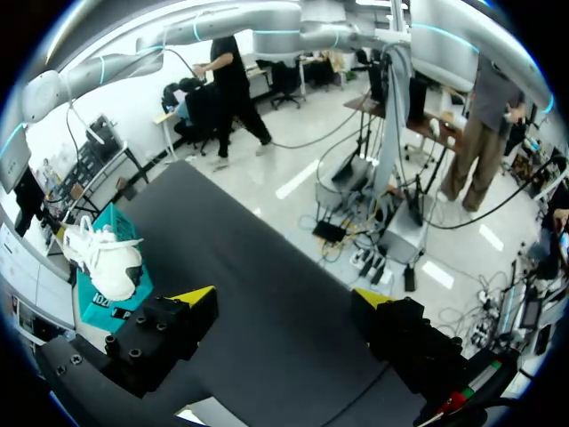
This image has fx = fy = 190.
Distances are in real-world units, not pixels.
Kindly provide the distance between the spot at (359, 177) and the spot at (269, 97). 331.9 centimetres
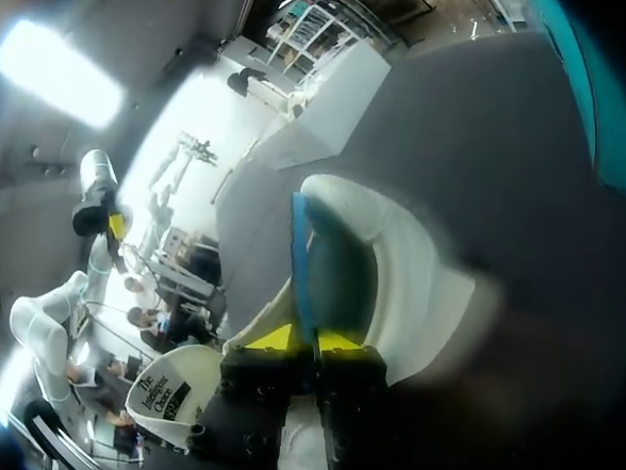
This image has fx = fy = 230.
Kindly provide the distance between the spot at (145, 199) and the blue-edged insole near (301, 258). 150.3 centimetres
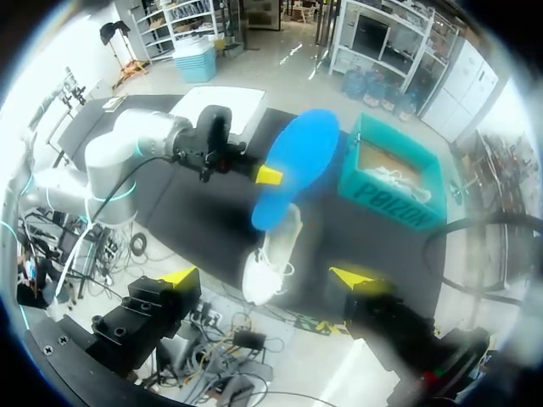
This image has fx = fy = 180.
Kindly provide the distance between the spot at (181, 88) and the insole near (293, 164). 280.5 centimetres
